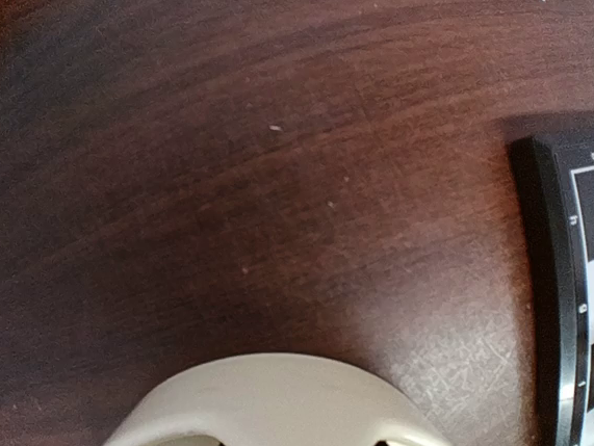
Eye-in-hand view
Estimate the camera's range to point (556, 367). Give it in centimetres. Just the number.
9.6

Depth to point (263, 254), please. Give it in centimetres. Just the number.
10.4

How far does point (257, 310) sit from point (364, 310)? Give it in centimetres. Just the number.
3.3

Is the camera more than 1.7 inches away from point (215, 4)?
yes

